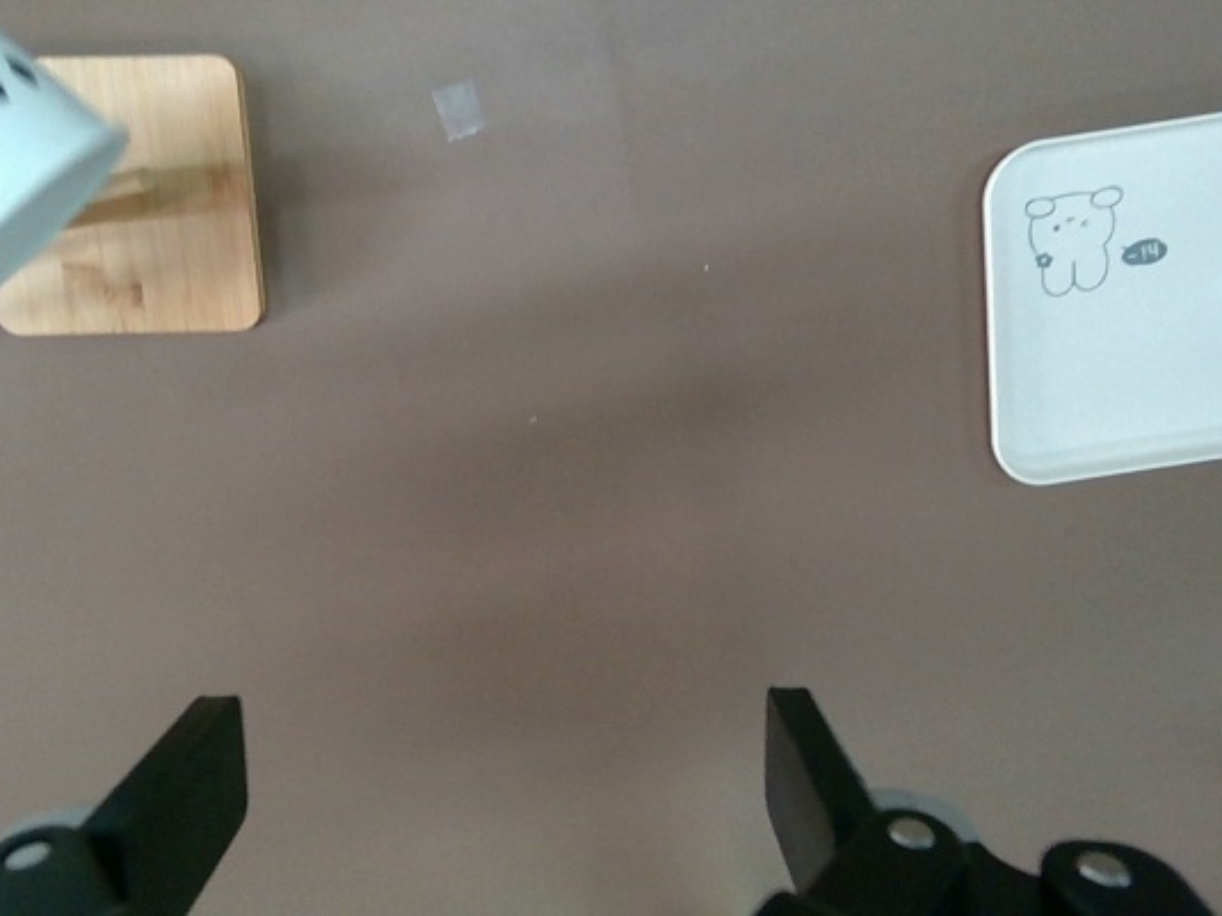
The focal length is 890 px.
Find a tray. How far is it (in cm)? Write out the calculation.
Location: (1136, 240)
Edges: (1135, 128), (1148, 468)
Size in pixels = √((1148 − 1135)² + (468 − 128)²) = 340 px
True size ≈ 21.8 cm
Distance = focal length × true size ÷ size in pixels = 890 × 21.8 ÷ 340 = 57.1 cm
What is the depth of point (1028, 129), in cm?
52.3
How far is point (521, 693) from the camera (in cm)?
61.3
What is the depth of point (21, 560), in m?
0.582
